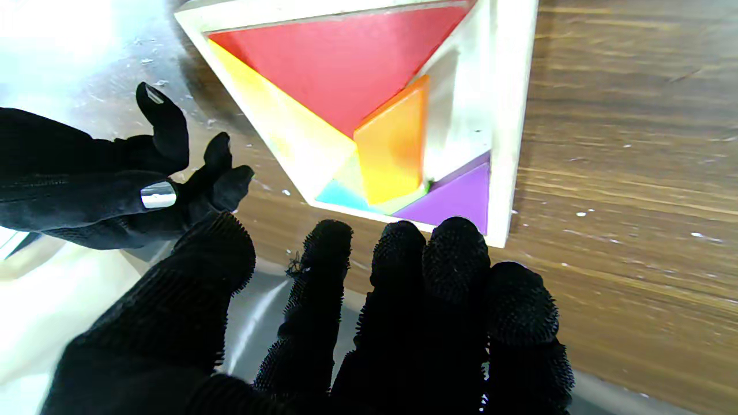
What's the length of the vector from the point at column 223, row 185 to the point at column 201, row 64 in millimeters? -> 76
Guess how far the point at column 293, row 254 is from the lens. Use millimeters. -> 516
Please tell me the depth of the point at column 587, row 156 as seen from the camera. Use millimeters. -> 134
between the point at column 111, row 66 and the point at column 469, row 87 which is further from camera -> point at column 111, row 66
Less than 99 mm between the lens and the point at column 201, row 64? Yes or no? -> No
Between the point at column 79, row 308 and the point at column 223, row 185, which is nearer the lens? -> point at column 223, row 185
